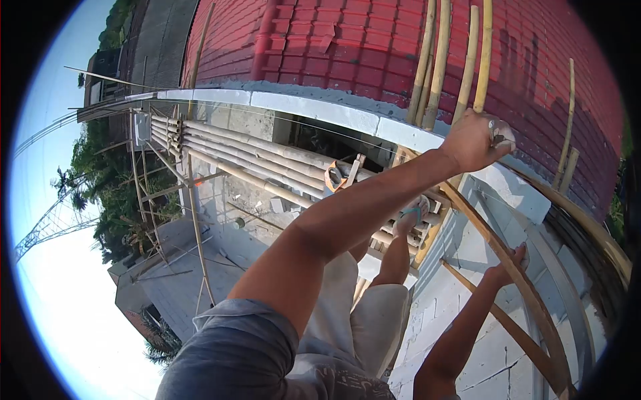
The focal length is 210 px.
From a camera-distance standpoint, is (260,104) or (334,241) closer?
(334,241)

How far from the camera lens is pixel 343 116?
66.5 centimetres

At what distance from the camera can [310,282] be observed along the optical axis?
0.221m

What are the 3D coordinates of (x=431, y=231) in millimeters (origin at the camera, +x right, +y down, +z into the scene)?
(560, 153, 981)

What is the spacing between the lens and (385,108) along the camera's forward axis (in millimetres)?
1331

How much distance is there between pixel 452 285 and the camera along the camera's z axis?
98.6 cm

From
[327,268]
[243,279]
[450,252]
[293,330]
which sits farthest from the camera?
[450,252]

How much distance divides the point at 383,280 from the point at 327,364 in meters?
0.472

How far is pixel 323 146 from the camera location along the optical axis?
570.3 centimetres

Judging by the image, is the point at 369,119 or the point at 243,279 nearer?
the point at 243,279

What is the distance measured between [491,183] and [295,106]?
73.7cm

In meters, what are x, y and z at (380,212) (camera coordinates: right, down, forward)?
(0.073, 0.013, 0.268)

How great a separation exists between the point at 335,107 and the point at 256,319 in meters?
0.681

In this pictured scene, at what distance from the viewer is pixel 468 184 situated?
1388 mm

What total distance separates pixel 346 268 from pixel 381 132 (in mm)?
460

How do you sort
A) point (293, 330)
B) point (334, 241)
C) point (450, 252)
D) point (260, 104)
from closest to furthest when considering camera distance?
point (293, 330) → point (334, 241) → point (260, 104) → point (450, 252)

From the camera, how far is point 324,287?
54.4cm

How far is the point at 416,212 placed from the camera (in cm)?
91.6

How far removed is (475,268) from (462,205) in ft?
2.507

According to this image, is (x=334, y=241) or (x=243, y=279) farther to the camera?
(x=334, y=241)

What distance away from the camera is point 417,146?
0.600 m

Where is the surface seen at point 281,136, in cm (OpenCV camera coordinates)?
(-56.9, -85.3, 250.8)

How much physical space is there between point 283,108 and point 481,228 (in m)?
0.770
